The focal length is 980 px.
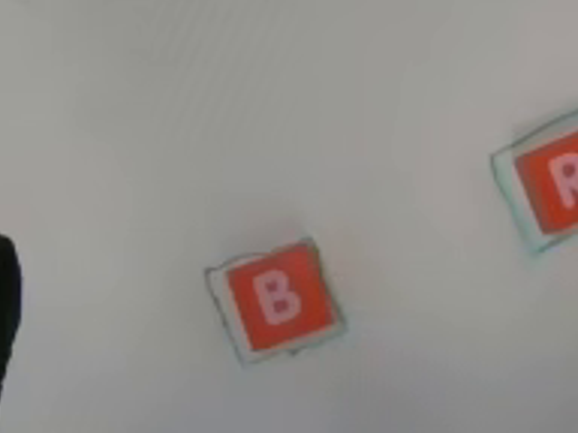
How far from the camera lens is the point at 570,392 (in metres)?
0.346

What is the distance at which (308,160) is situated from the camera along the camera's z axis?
0.346 m

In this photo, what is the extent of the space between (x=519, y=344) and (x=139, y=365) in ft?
0.444

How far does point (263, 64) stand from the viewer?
347mm

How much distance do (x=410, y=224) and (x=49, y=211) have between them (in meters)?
0.127

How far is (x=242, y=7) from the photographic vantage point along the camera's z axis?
0.348 meters

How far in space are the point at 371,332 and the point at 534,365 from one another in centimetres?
6.0

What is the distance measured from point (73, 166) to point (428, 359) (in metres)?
0.142

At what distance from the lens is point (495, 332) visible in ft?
1.134

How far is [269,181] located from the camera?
1.132ft

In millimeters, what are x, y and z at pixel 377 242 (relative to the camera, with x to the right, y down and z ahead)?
(32, 10, 346)

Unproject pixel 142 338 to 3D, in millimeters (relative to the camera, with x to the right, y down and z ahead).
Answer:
(-51, 43, 340)

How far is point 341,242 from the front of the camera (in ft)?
1.132

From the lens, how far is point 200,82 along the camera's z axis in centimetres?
34.6

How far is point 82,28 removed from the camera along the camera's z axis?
345 millimetres

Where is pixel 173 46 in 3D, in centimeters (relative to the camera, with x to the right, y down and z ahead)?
(-4.0, -5.8, 34.6)

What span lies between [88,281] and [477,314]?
0.138 metres
